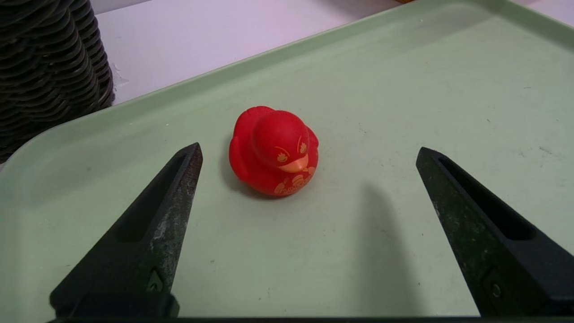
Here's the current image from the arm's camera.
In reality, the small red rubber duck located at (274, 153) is 2 in wide.
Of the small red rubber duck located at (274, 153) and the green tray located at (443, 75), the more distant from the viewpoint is the green tray.
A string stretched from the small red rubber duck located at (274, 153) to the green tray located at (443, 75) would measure 6 in.
